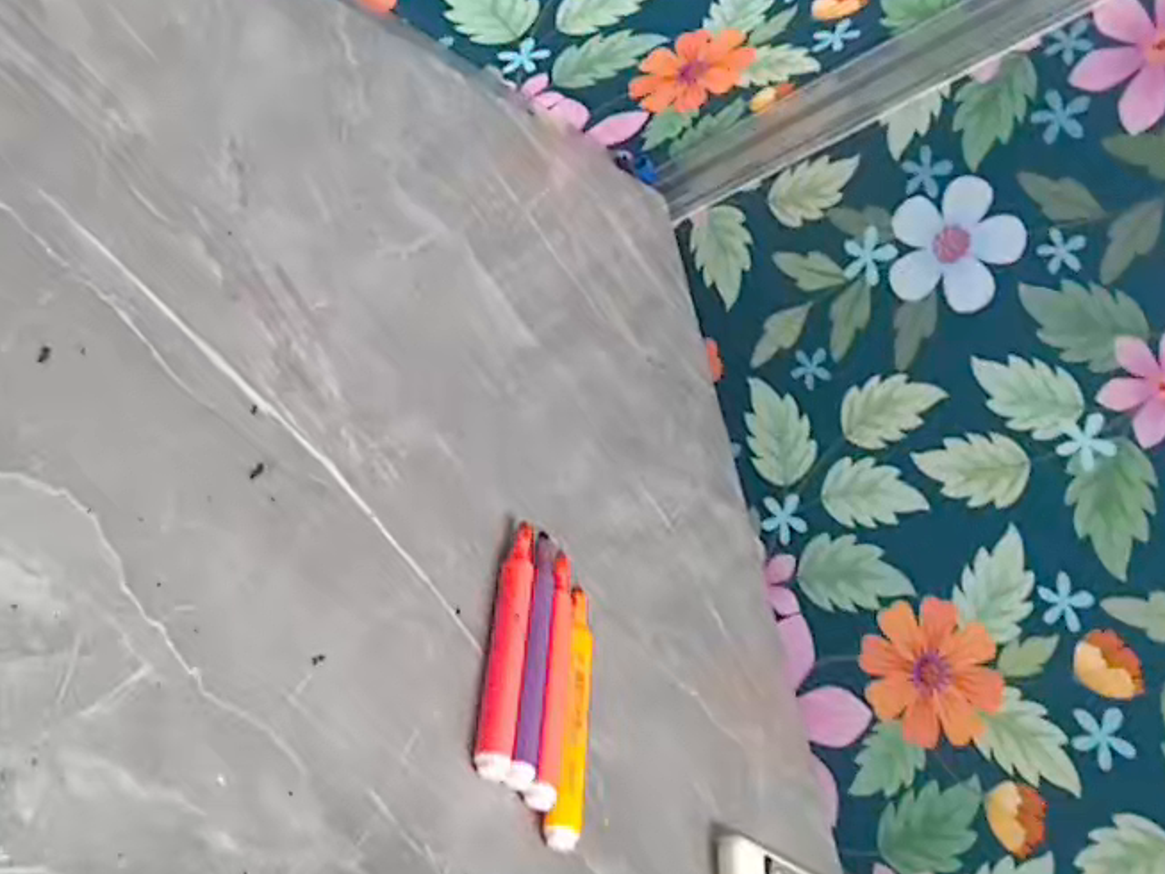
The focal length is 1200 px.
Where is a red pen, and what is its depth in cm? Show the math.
Location: (511, 584)
Endpoints: (491, 777), (519, 526)
Apparent size = sqrt((519 - 491)^2 + (777 - 526)^2) = 253 px
Actual size ≈ 11.5 cm
Depth = focal length * actual size / apparent size = 1200 * 11.5 / 253 = 54.5 cm
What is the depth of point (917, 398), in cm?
82.3
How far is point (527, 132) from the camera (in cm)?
75.4
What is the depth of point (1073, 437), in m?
0.755
